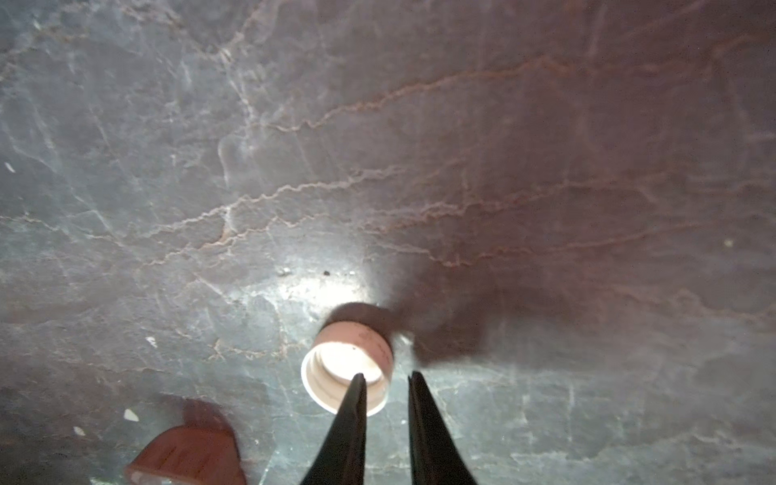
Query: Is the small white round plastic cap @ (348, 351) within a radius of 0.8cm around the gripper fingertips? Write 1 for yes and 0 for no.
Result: 0
